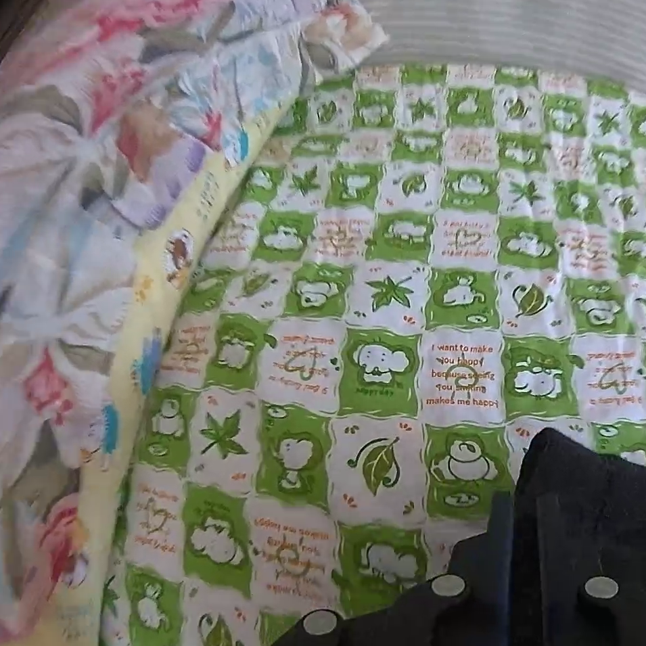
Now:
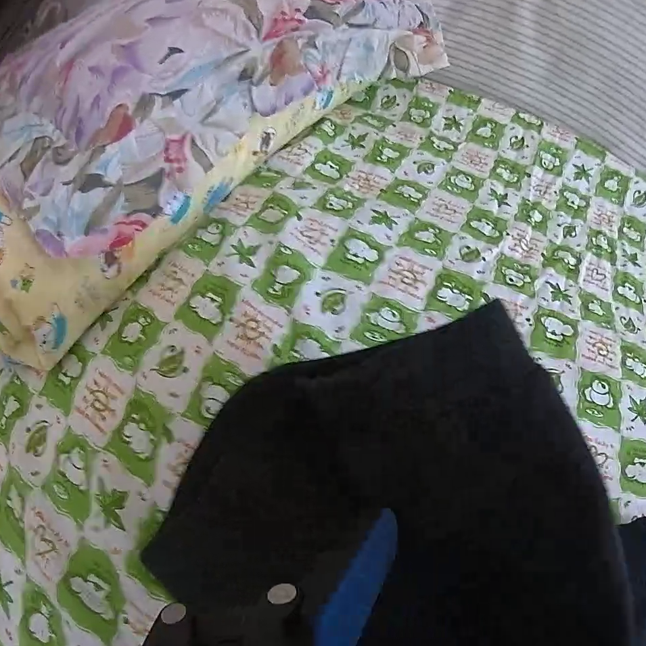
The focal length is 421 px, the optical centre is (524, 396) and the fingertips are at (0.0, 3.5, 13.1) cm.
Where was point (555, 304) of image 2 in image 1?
out of view
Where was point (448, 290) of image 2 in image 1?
[526, 373]
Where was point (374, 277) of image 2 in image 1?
[417, 396]
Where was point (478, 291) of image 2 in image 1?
[566, 358]
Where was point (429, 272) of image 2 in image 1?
[489, 356]
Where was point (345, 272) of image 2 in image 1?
[374, 407]
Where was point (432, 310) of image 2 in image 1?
[518, 416]
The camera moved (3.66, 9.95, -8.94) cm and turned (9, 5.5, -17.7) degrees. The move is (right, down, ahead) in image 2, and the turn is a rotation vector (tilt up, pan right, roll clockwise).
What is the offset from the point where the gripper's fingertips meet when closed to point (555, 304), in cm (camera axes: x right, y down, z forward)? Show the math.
Match in image 1: out of view, so can't triangulate
Estimated depth ≈ 34.5 cm
Right of the camera ≈ 2.5 cm
Down from the camera ≈ -7.7 cm
Offset = (right, down, depth) − fingertips = (2.5, -7.7, 34.5) − (0.0, 3.5, 13.1) = (2.5, -11.2, 21.4) cm
Between the fingers? no
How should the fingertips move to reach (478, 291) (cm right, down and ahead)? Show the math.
Match in image 1: (566, 358)
Lens distortion: small
Corrected for the turn = (566, 358) rotated by (-9, -5.5, 17.7) degrees = (525, 432)
Shift in y = 432 − 291 = 141 px
Pixels from centre = 432 − 396 = 36 px
Depth = (focal length × move down − pixels from centre × move ahead) / shift = (421 × 9.95 − 36 × (-8.94)) / 141 = (4188.95 − (-321.84)) / 141 = 4510.79 / 141 = 32.0 cm
Right of the camera ≈ -3.6 cm
Down from the camera ≈ -8.2 cm
Offset = (right, down, depth) − fingertips = (-3.6, -8.2, 32.0) − (0.0, 3.5, 13.1) = (-3.6, -11.7, 18.9) cm
Between the fingers? no
